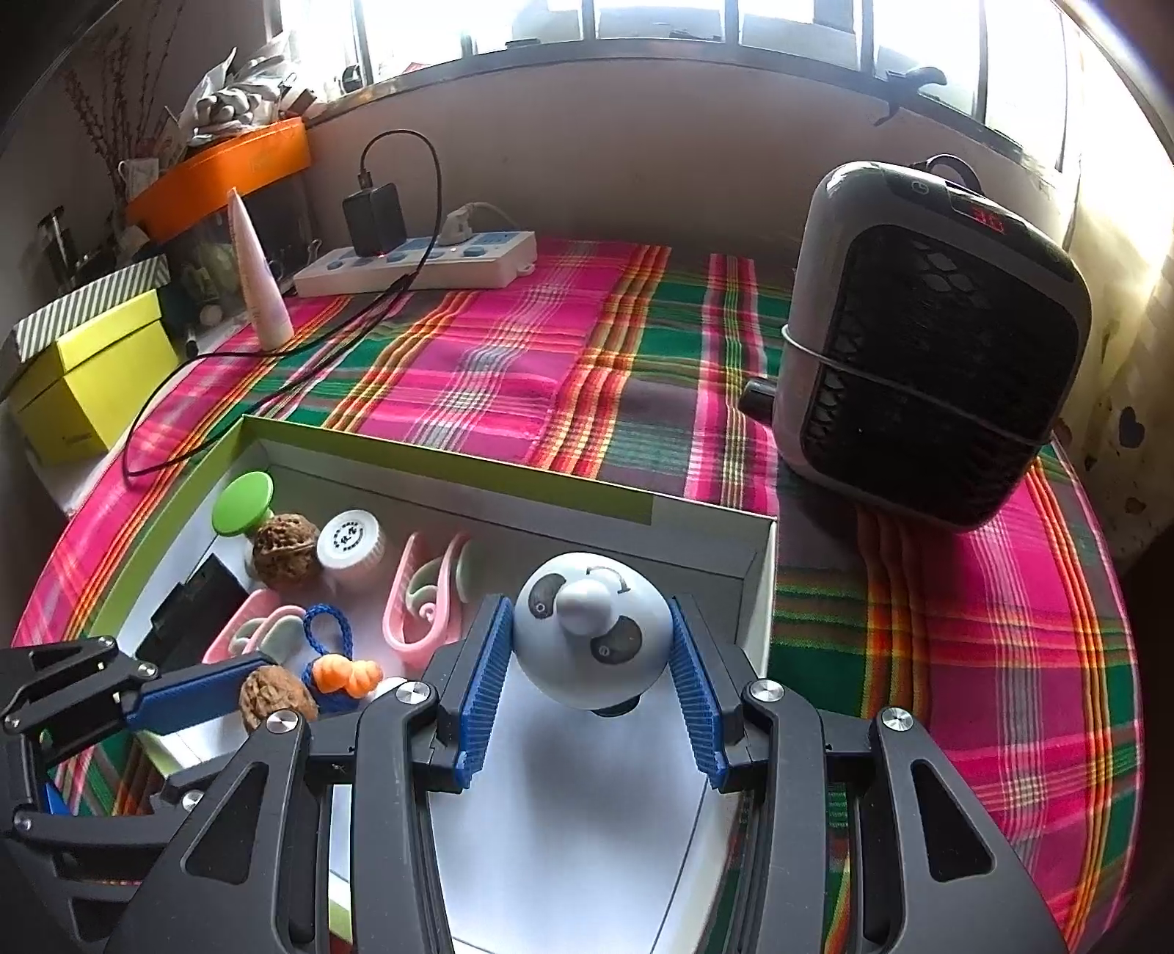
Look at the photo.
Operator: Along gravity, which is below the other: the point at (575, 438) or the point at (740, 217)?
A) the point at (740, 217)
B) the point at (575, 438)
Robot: B
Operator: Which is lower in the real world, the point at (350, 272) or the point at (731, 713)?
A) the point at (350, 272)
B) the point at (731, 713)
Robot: A
